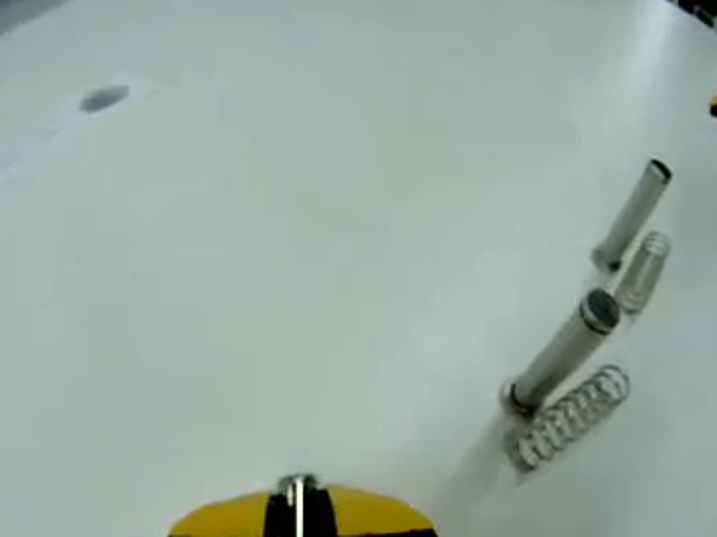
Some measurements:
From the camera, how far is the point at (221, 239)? 18 centimeters or so.
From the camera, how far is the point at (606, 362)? 15 centimeters or so.
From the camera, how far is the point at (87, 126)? 24 centimeters or so.
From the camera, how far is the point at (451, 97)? 26 centimeters or so.
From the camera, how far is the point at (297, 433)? 13 centimeters or so.
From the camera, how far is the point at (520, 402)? 13 centimeters or so.
